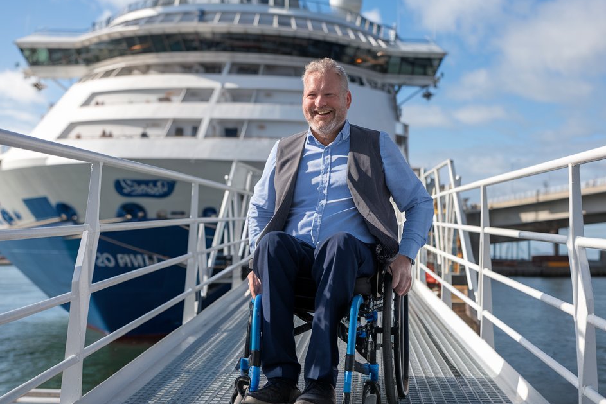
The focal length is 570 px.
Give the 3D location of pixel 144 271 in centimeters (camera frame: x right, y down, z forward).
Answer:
(-79, 34, 286)

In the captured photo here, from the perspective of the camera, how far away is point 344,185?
224 cm

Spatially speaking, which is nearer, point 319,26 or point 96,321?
point 96,321

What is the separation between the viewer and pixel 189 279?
400 centimetres

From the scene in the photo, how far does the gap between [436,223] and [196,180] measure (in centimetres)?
278

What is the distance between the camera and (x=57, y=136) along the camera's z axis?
12089mm

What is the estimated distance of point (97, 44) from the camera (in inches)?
555

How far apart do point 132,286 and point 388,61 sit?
9204mm

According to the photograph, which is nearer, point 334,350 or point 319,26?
point 334,350

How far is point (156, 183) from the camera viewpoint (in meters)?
9.46

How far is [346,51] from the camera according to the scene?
46.6 ft

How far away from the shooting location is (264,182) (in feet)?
7.84

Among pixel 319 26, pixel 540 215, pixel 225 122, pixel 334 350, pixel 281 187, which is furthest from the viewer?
pixel 540 215

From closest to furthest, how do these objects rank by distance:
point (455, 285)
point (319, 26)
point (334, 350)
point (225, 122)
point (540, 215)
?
point (334, 350) < point (455, 285) < point (225, 122) < point (319, 26) < point (540, 215)

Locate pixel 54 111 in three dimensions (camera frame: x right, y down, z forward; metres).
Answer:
(-5.93, -2.18, 13.78)

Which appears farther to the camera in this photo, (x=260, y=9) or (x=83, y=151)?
(x=260, y=9)

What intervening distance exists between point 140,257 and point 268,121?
4.06 metres

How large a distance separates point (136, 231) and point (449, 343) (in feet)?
22.5

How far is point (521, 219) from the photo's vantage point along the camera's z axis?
79.0 ft

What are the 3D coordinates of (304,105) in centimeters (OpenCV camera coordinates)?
(1, -40, 234)

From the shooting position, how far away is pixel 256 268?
2057 mm

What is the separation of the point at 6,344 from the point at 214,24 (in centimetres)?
872

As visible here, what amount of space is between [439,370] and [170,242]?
697 cm
